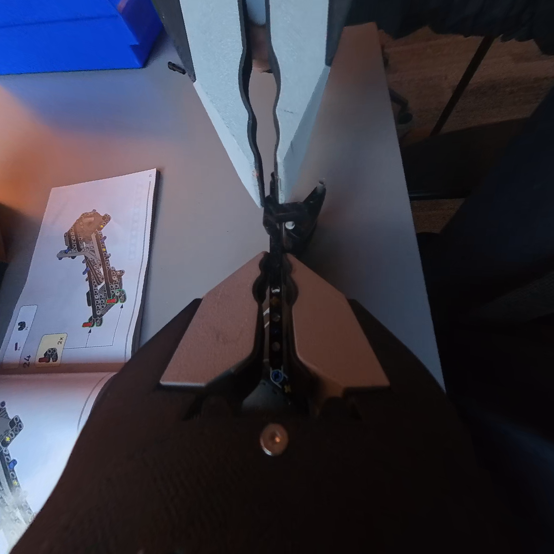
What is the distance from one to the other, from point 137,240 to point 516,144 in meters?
0.29

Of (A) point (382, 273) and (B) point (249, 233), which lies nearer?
(A) point (382, 273)

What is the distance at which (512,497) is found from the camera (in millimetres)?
122

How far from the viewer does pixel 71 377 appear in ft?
0.55

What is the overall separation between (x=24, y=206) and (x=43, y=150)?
0.252ft

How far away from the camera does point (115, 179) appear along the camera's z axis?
0.24 meters

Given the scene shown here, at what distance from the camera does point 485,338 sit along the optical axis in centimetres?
13.5

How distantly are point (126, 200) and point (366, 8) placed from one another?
0.27m

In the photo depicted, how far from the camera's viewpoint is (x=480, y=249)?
0.15 meters

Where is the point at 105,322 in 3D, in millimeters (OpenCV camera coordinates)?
(-145, 38, 197)

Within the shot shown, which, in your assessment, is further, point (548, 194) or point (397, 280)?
point (397, 280)

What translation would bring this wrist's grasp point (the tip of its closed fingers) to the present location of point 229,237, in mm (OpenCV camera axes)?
(-42, -20, 54)

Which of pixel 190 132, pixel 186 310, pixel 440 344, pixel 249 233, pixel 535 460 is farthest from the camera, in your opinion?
pixel 190 132

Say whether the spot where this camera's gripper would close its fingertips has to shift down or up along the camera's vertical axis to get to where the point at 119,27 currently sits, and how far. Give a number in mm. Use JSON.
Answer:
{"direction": "up", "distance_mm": 255}

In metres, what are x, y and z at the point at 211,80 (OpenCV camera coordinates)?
(-0.030, -0.090, 0.107)

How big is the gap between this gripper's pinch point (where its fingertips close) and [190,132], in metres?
0.20

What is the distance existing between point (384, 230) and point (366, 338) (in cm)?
13.5

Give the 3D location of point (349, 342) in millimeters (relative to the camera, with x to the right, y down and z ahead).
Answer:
(24, 22, 76)

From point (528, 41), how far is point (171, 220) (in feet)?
6.49

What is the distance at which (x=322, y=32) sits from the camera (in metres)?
0.10

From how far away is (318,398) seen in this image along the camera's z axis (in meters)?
0.07

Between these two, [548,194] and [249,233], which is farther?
[249,233]

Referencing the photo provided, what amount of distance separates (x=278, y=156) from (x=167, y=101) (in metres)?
0.25

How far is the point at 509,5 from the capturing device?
0.19 metres

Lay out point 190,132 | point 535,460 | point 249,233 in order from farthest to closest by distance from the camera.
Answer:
point 190,132
point 249,233
point 535,460

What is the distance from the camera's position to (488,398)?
128mm

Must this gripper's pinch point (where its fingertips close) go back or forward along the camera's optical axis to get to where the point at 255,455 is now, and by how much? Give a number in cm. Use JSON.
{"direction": "back", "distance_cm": 10.5}
